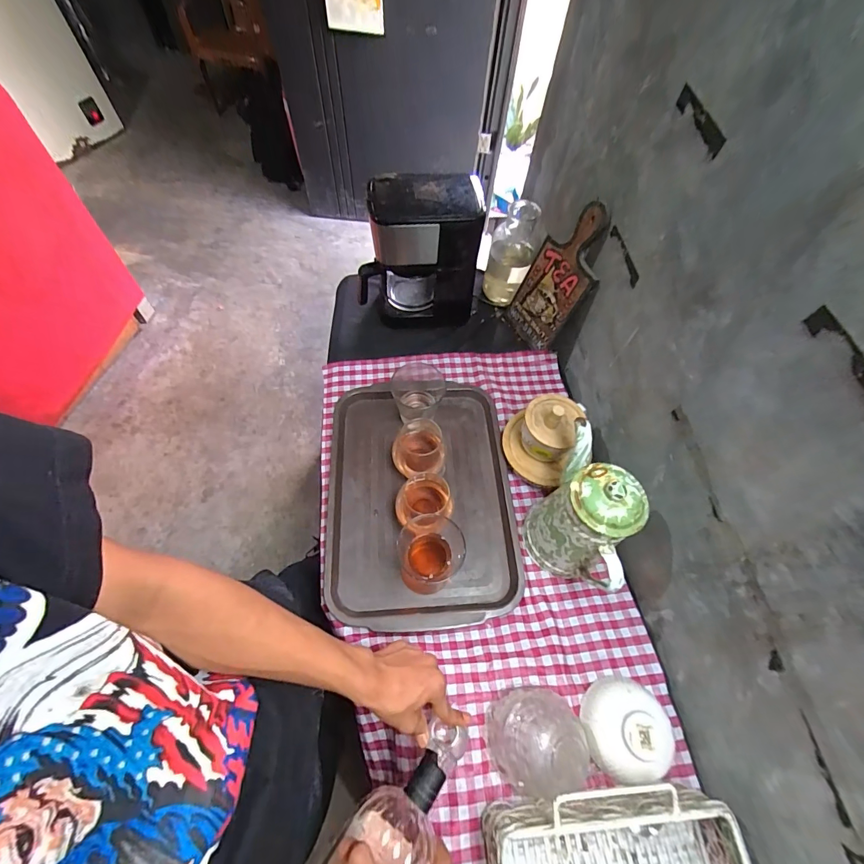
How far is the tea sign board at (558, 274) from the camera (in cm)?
75.5
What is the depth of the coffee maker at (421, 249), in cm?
78.0
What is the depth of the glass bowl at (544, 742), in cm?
46.9
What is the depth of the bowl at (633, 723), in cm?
48.9
